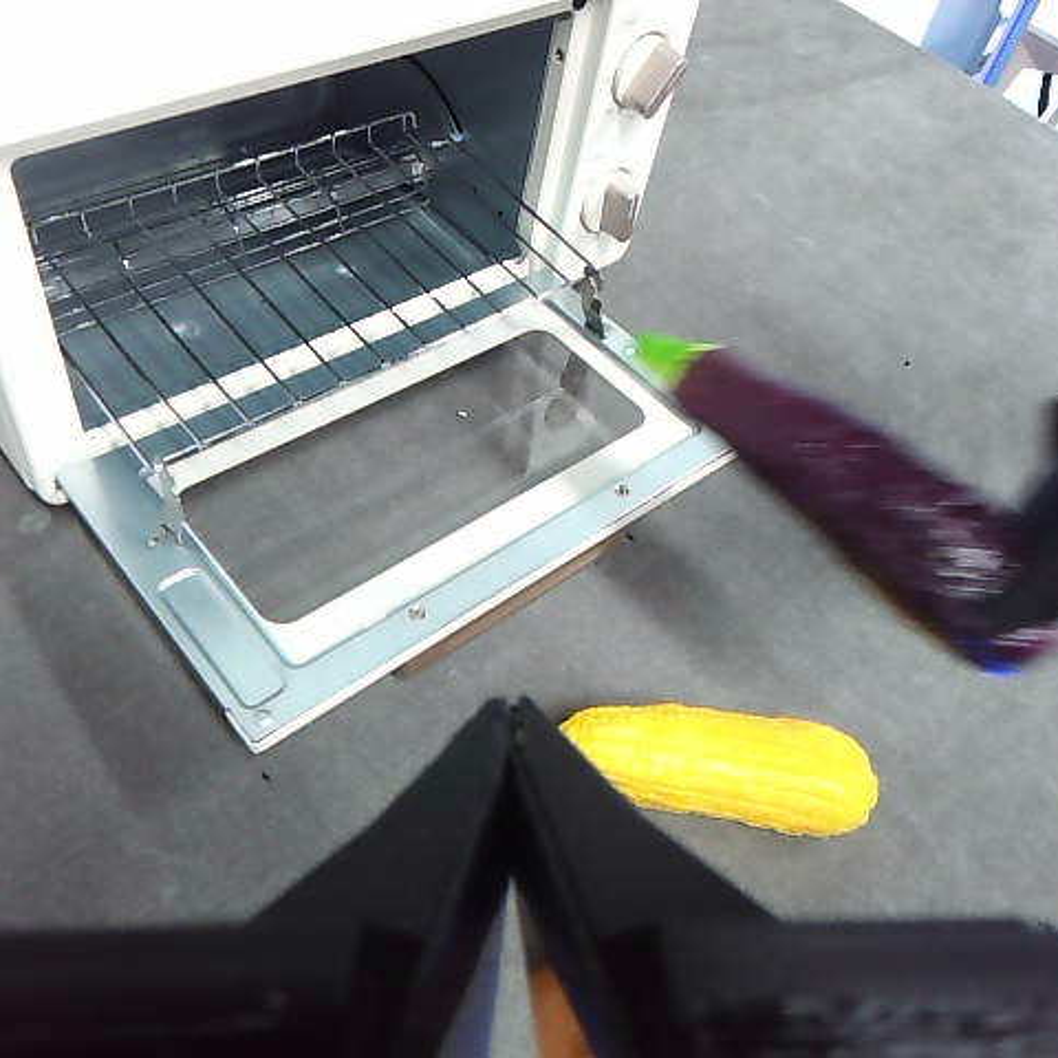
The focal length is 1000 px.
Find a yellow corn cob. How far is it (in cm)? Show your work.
Pixel: (792, 776)
Opposite edges: (709, 815), (726, 713)
Apparent size = sqrt((726 - 709)**2 + (815 - 713)**2) = 103 px
True size ~ 4.2 cm
Depth = focal length * true size / apparent size = 1000 * 4.2 / 103 = 40.8 cm
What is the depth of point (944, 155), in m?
0.80
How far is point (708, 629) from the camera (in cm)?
48.8
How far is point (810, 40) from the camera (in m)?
0.89
